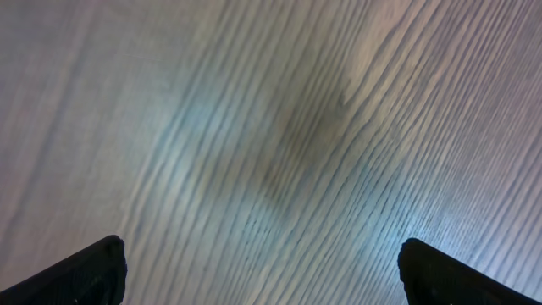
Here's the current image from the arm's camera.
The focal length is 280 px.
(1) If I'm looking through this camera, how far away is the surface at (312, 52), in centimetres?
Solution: 21.4
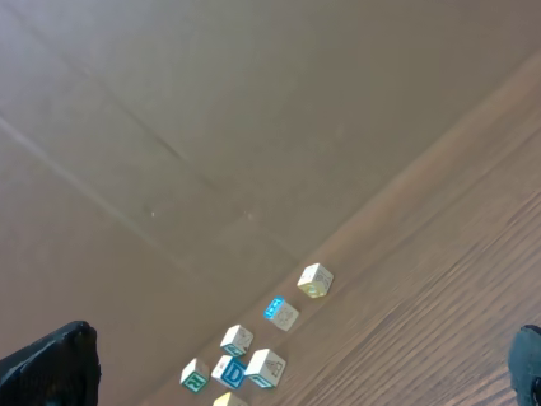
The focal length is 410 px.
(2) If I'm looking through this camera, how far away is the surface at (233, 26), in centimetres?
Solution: 54.2
